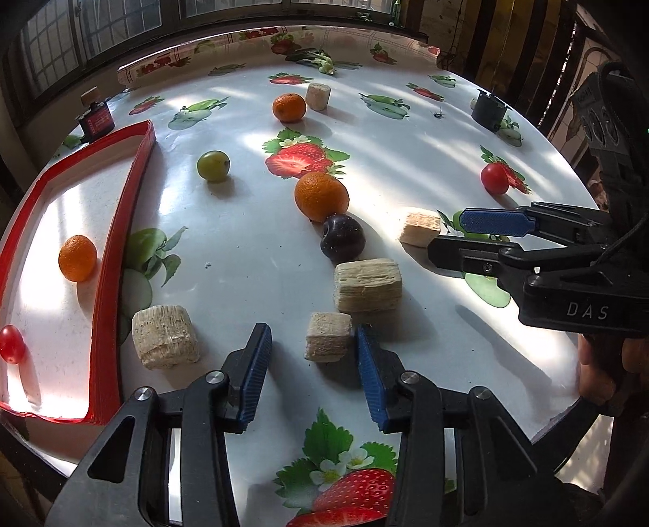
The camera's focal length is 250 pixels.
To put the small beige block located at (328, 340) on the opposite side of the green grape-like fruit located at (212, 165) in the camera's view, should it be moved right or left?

left

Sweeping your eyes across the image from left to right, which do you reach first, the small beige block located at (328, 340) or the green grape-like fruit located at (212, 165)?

the green grape-like fruit

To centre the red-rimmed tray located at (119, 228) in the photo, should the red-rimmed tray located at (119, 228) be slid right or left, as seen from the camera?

right

